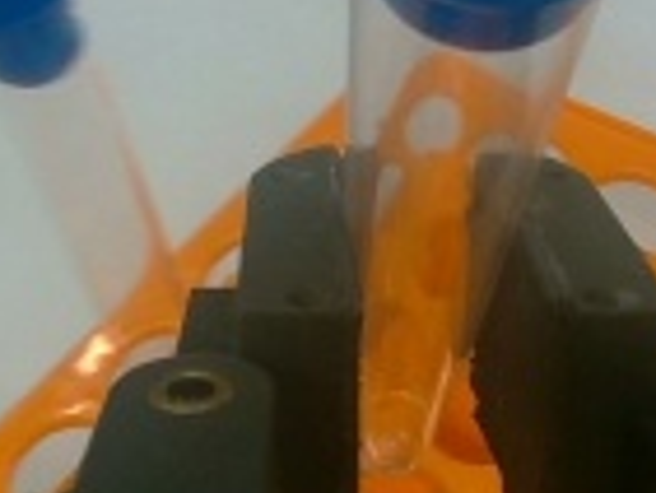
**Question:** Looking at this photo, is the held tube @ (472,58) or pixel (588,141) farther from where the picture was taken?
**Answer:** pixel (588,141)

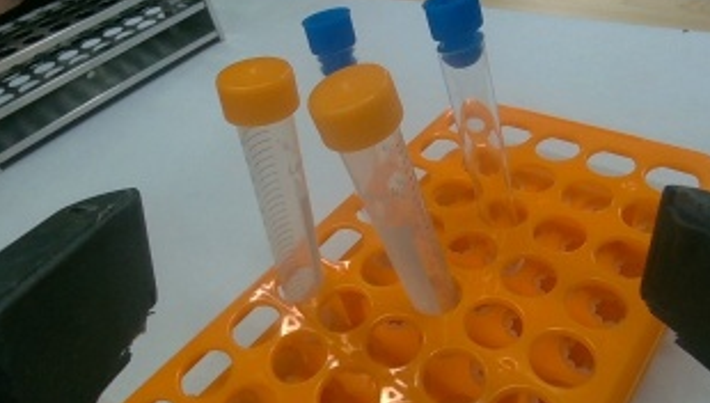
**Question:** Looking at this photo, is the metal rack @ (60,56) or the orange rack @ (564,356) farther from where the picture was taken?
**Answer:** the metal rack

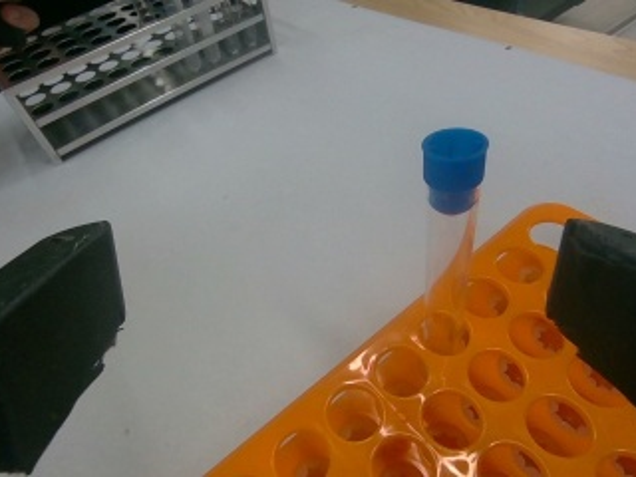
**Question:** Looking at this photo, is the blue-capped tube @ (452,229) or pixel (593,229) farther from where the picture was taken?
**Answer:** the blue-capped tube @ (452,229)

